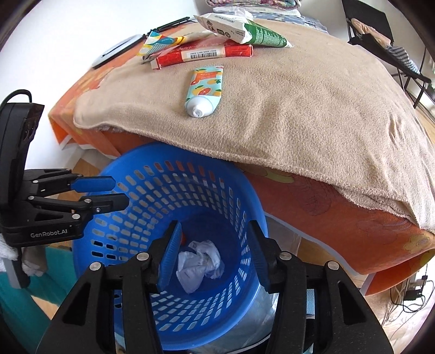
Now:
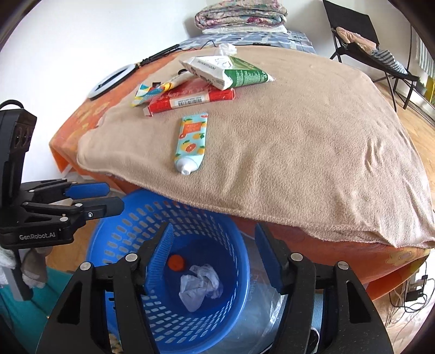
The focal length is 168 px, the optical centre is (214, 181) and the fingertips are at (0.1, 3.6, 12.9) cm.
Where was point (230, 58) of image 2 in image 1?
[248, 20]
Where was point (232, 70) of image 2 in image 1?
[252, 25]
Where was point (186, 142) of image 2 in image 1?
[199, 87]
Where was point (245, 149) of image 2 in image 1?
[267, 98]
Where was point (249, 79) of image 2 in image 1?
[269, 39]
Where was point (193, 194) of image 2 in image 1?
[205, 140]
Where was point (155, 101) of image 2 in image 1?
[164, 54]
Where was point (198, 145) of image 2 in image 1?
[214, 89]
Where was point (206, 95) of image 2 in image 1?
[222, 49]
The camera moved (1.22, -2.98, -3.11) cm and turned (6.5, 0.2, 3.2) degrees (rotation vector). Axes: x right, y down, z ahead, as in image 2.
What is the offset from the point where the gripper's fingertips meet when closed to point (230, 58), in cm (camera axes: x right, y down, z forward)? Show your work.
In image 1: (248, 20)
Lens distortion: too large to triangulate
Depth by eye ≈ 23.1 cm
Right of the camera ≈ 2.8 cm
Down from the camera ≈ -21.1 cm
Offset = (right, down, depth) − fingertips = (2.8, -21.1, 23.1) − (0.1, 3.6, 12.9) = (2.7, -24.7, 10.2) cm
Between the fingers? no
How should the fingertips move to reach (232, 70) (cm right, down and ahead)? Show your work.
In image 1: (252, 25)
Lens distortion: too large to triangulate
Depth by eye ≈ 19.0 cm
Right of the camera ≈ 2.5 cm
Down from the camera ≈ -15.0 cm
Offset = (right, down, depth) − fingertips = (2.5, -15.0, 19.0) − (0.1, 3.6, 12.9) = (2.4, -18.6, 6.1) cm
Between the fingers? no
